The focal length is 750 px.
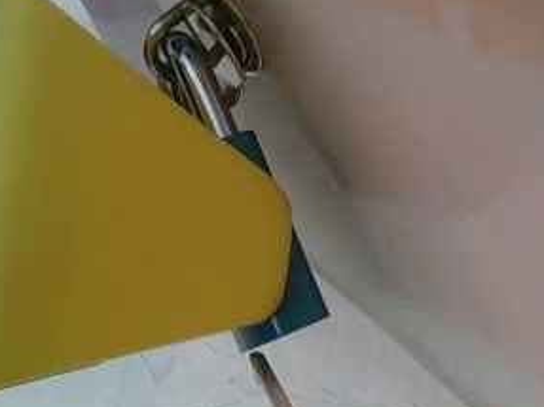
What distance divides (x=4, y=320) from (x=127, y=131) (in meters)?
0.02

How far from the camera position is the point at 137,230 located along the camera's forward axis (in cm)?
7.0

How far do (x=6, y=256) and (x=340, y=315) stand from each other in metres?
0.17

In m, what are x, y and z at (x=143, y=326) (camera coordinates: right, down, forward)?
(-0.012, 0.012, 0.070)

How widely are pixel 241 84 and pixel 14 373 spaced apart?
0.165ft

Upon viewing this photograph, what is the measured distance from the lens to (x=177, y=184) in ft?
0.24

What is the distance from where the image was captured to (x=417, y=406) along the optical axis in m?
0.19

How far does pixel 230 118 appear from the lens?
98mm

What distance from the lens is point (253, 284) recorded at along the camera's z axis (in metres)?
0.08

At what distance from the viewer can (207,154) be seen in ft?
0.25

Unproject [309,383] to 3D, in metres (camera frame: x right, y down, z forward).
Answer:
(0.011, 0.053, 0.216)

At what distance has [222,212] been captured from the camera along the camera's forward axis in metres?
0.08

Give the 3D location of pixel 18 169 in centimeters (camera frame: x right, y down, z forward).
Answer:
(-2.0, -0.3, 6.2)

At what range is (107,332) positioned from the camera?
6.7 cm

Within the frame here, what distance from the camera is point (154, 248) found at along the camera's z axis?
0.07 meters
